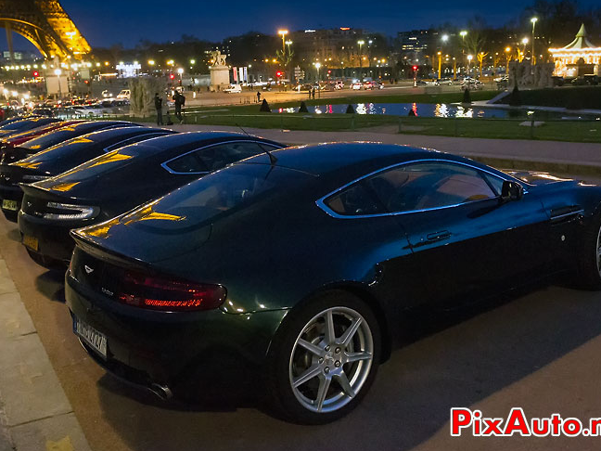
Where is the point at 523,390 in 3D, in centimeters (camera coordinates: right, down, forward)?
(134, 99, 364)

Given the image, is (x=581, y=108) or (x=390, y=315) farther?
(x=581, y=108)

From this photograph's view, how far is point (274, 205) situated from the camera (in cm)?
360

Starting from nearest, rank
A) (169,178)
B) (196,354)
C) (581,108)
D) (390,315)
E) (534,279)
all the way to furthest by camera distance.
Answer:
(196,354) < (390,315) < (534,279) < (169,178) < (581,108)

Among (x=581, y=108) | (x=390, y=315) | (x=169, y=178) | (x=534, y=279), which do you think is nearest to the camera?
(x=390, y=315)

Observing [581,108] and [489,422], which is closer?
[489,422]

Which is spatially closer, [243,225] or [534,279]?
[243,225]

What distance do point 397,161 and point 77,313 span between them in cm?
226

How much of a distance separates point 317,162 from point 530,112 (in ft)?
108

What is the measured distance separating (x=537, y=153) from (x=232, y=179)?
1115 cm

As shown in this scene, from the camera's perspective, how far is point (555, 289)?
5331 millimetres

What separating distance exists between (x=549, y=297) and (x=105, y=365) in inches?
143

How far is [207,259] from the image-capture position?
3.18 metres

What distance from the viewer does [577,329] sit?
445cm

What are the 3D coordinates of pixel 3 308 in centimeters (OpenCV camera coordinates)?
(-267, 74, 561)

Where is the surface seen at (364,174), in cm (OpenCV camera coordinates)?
(41, -33, 394)

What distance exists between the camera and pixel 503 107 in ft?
125

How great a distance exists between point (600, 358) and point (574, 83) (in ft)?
186

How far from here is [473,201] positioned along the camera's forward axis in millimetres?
4320

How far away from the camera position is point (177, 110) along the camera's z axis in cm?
3093

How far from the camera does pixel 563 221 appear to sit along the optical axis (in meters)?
4.77

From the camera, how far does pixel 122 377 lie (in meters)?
3.40

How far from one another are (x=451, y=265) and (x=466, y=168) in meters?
0.91
